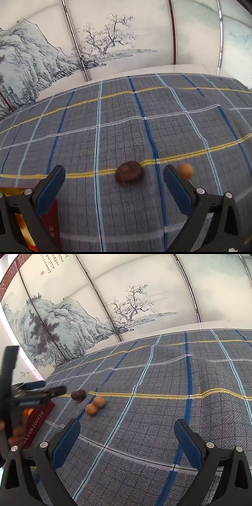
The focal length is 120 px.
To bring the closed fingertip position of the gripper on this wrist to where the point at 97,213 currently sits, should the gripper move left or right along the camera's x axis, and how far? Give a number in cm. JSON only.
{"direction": "left", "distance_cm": 2.5}

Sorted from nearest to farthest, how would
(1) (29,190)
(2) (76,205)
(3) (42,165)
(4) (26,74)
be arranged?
1. (1) (29,190)
2. (2) (76,205)
3. (3) (42,165)
4. (4) (26,74)

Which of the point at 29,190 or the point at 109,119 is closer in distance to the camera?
the point at 29,190

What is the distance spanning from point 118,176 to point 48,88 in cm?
57.9

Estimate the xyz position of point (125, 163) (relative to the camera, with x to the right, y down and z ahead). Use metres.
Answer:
(0.000, 0.054, 0.167)

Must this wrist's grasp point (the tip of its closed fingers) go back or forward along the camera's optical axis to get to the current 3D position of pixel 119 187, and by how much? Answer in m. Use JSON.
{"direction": "forward", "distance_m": 0.032}

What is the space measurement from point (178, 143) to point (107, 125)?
5.85 inches

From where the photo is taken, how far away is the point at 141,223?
117 mm

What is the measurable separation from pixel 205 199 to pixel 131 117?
8.62 inches

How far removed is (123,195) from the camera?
0.15 m

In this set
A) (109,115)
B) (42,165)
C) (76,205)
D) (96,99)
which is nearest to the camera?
(76,205)

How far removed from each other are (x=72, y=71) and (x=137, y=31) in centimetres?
37.0

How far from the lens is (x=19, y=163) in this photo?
0.657 ft

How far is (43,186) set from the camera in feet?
0.20

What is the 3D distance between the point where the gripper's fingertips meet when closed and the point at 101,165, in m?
0.07

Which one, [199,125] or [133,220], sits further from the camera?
[199,125]

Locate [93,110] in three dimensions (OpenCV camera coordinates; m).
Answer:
(-0.083, -0.039, 0.297)

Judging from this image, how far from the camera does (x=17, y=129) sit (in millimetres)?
299

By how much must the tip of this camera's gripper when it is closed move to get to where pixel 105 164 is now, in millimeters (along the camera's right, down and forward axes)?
(-21, 23, 62)

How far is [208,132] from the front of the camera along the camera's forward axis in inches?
8.14

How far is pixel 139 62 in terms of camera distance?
550 millimetres

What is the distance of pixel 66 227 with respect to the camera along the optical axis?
0.12 meters

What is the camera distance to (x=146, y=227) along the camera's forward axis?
0.11 m

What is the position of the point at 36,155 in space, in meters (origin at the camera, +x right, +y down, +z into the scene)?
(-0.206, 0.067, 0.215)

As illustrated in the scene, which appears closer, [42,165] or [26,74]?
[42,165]

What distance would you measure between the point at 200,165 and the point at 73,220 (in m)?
0.22
